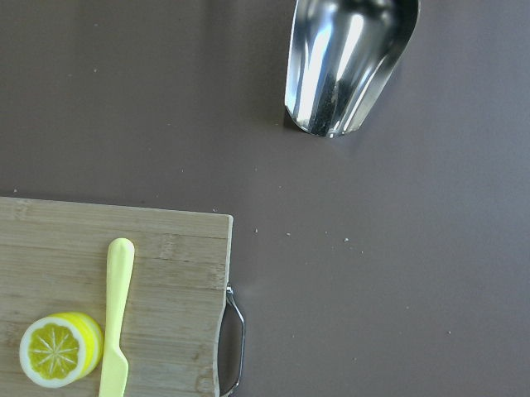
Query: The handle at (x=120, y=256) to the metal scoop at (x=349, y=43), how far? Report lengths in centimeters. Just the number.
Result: 26.7
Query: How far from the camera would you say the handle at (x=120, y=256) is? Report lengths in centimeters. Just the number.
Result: 32.7
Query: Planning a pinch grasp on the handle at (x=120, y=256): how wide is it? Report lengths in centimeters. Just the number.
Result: 1.7
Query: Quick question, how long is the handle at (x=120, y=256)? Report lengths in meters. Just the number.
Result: 0.092
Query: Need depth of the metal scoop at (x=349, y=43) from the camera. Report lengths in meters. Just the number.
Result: 0.326
